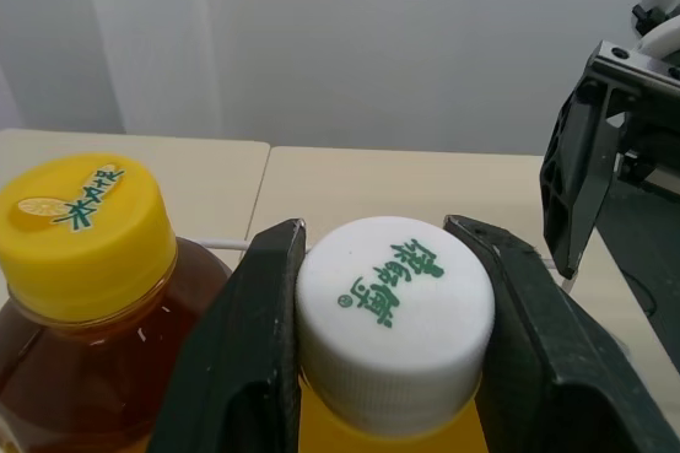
check: width of the white cap @ (397, 296) < 0.7 inches?
no
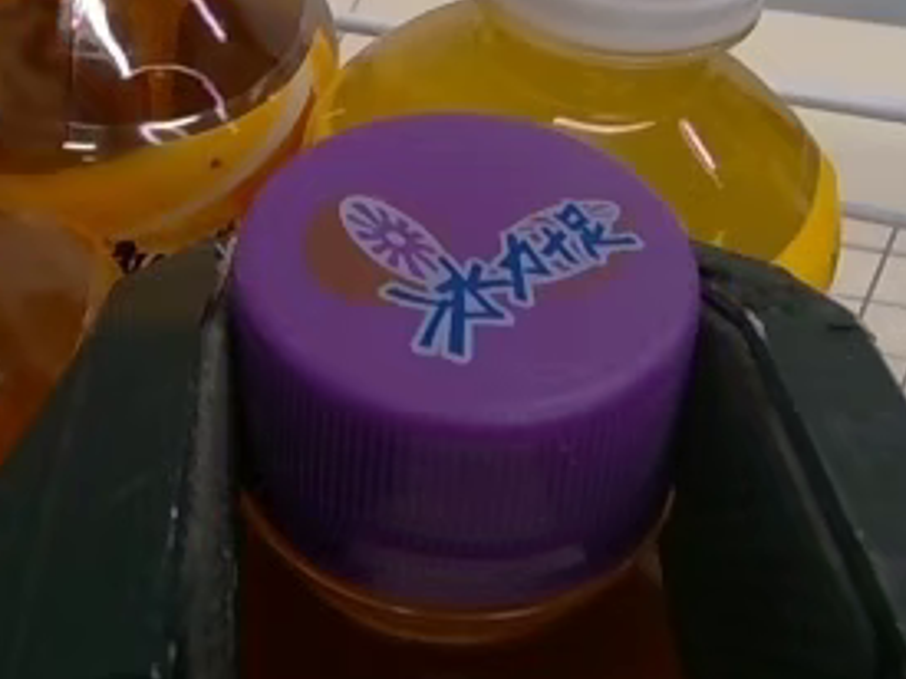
check: width of the purple cap @ (462, 288) < 2.5 inches?
yes
